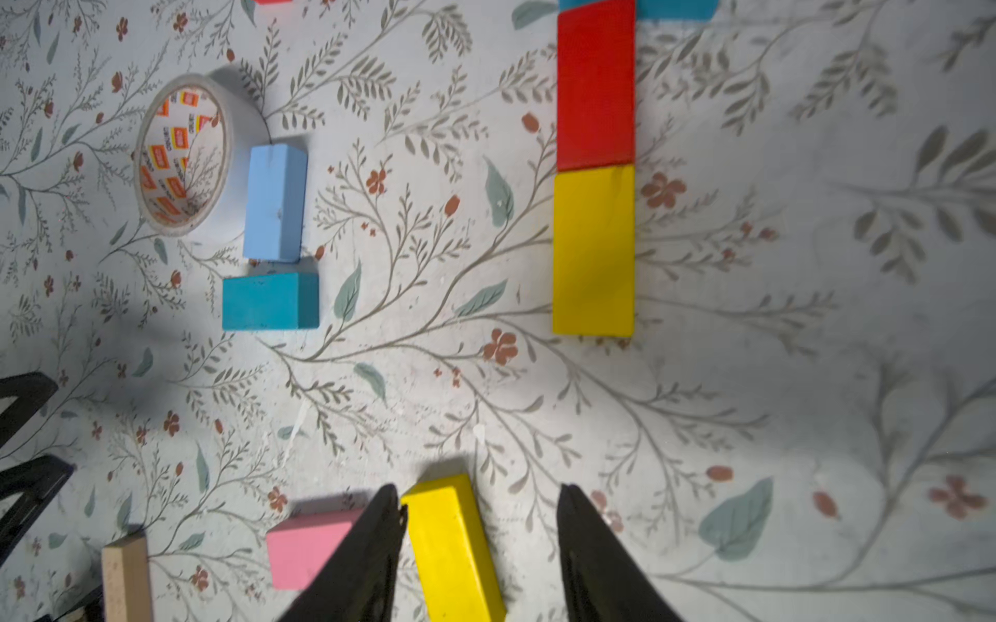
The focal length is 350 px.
the loose yellow block at pixel (452, 543) lateral side vs the fingertips	left
Fingers up or down in cam image for the loose yellow block at pixel (452, 543)	down
the red block at pixel (595, 92) along-axis offset from the jaw tips	9cm
forward reach from the jaw tips to the loose yellow block at pixel (452, 543)	3cm
the red block at pixel (595, 92) vertical misalignment, end effector frame	10cm up
side shift to align with the red block at pixel (595, 92)	4cm right
